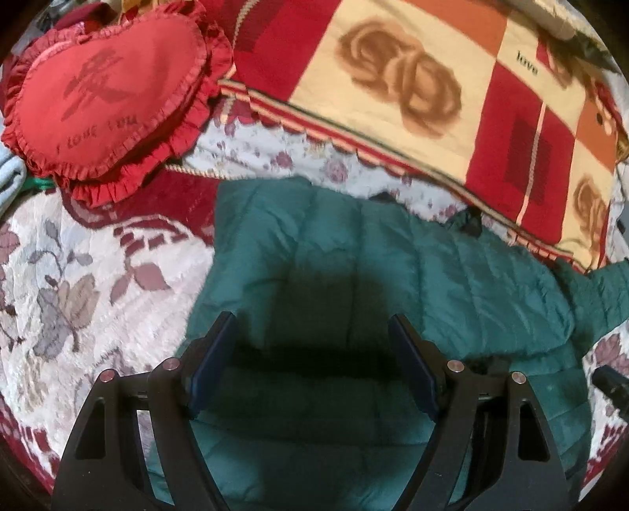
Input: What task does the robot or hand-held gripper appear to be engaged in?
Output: Handling or folding a garment
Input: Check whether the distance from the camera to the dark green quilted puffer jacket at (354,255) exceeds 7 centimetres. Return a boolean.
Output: true
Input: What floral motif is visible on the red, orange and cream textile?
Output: The textile displays brown roses on its cream sections.
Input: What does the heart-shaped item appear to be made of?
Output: Soft red fabric
